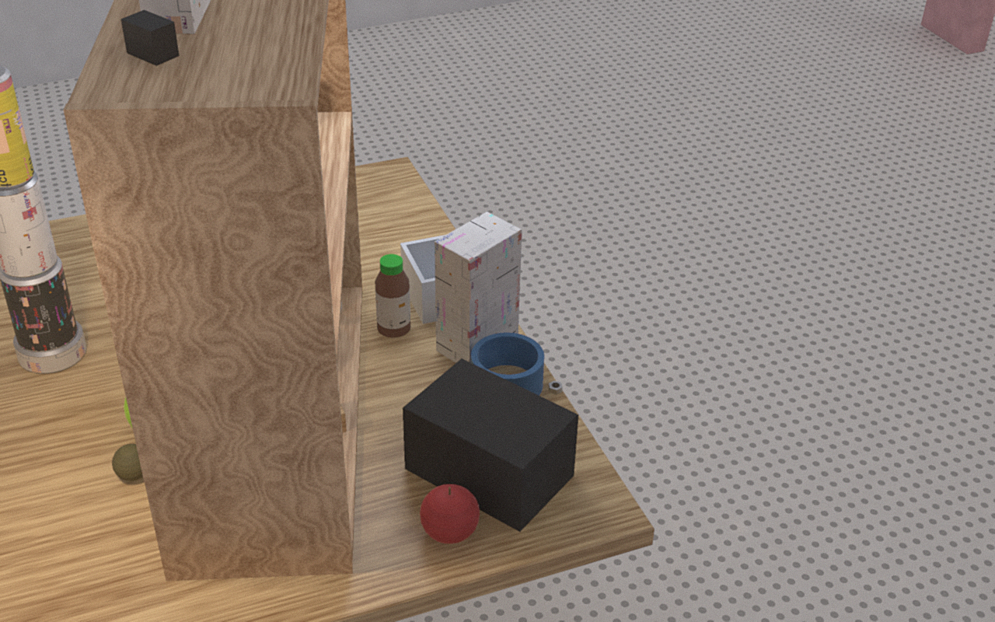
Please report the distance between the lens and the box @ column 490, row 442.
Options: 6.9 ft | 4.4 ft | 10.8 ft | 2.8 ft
4.4 ft
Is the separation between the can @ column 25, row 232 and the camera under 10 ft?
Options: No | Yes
Yes
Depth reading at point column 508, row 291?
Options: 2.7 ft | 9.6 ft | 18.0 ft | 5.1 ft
5.1 ft
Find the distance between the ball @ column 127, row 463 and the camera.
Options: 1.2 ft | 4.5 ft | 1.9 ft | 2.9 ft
4.5 ft
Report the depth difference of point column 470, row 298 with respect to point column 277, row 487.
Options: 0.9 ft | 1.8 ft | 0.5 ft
0.9 ft
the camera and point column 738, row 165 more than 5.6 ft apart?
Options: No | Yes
Yes
